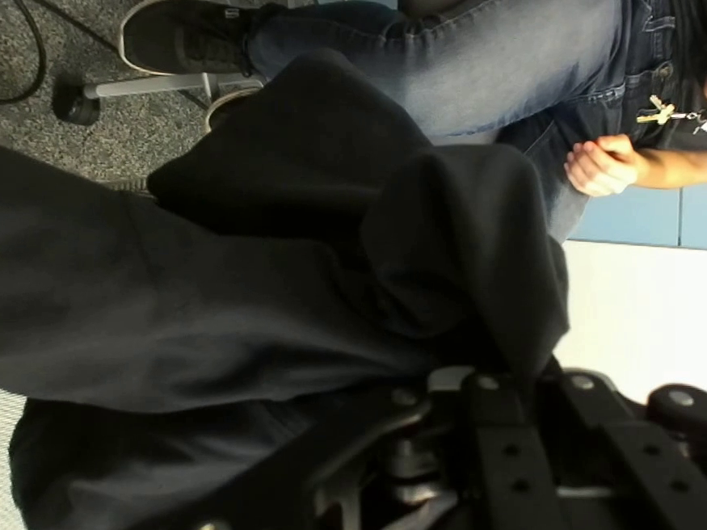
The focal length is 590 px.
Is it the point at column 620, row 79 or the point at column 625, row 264 that's closer to the camera? the point at column 620, row 79
I'd like the distance from the camera to the point at column 529, row 98. Roughly is fine. 0.8 m
Give the depth of the point at column 635, row 286 relative to the camera. Roughly is fine. 1.7 m
For the point at column 616, row 77 and the point at column 663, row 275, which is farther from the camera? the point at column 663, row 275
I want to know how far the point at column 667, row 309 is from the camera. Roughly is fine. 1.6 m
Tell me how far it is between the point at column 663, row 275 and the point at column 616, row 77. Roughly is fine. 1.0 m
